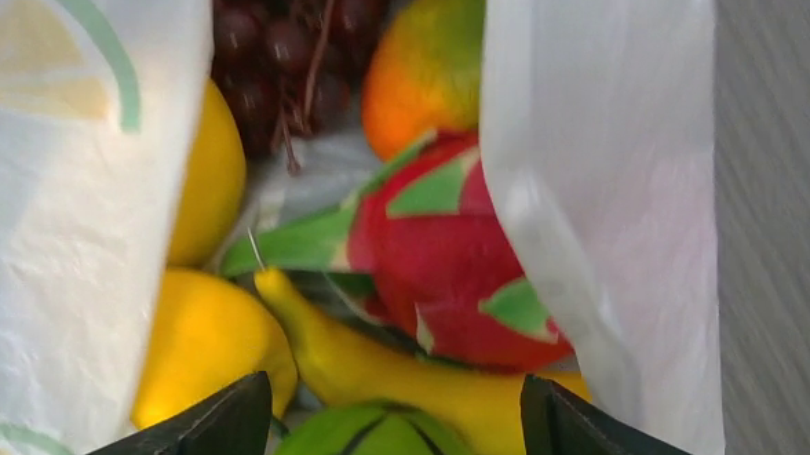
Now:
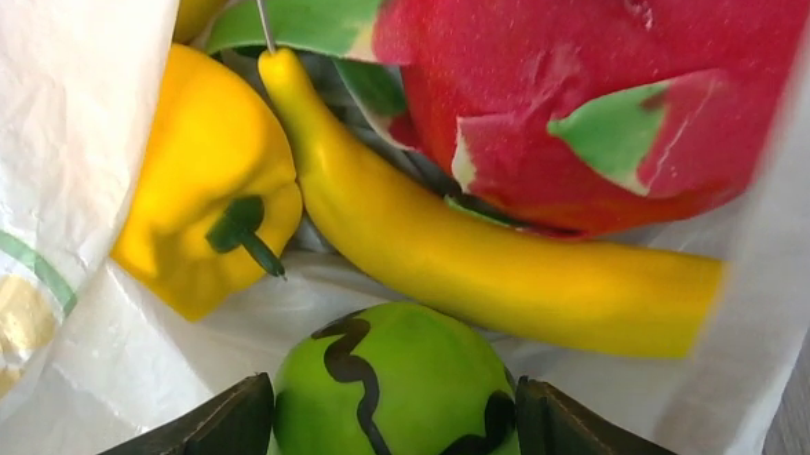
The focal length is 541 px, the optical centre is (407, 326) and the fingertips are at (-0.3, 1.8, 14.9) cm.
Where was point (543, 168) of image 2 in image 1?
[480, 333]
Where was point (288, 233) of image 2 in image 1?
[288, 397]
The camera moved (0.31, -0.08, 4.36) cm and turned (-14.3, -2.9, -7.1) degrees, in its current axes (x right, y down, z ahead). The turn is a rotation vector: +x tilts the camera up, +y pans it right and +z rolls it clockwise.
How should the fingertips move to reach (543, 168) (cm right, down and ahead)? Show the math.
In image 1: (480, 333)
Lens distortion: small
Corrected for the turn = (480, 333) rotated by (14.3, 2.9, 7.1) degrees = (518, 207)
Shift in y = 207 - 168 = 39 px
Pixels from centre = 207 - 326 = -119 px
Depth = (focal length * move down - pixels from centre * move ahead) / shift = (541 * (-0.08) - (-119) * 4.36) / 39 = (-43.28 - (-518.84)) / 39 = 475.56 / 39 = 12.2 cm
Right of the camera = (x - centre x) * depth / focal length = (543 - 407) * 12.2 / 541 = 3.1 cm
Down from the camera = (y - centre y) * depth / focal length = (168 - 326) * 12.2 / 541 = -3.6 cm
Offset = (right, down, depth) - fingertips = (3.1, -3.6, 12.2) - (-0.3, 1.8, 14.9) = (3.4, -5.4, -2.7) cm
Between the fingers? no
